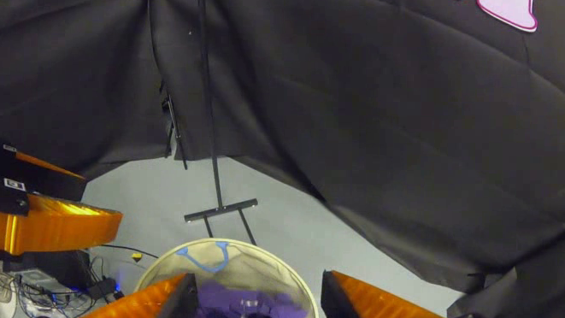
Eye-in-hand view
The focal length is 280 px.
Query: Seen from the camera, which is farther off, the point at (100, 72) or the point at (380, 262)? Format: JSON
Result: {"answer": "point at (380, 262)"}
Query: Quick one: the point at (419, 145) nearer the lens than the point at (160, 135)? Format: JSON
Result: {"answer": true}
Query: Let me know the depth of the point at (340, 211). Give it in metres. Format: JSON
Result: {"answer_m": 0.99}
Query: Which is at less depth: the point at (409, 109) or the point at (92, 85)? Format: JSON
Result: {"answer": "point at (409, 109)"}
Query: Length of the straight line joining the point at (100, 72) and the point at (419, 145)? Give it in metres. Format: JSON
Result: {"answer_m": 1.07}
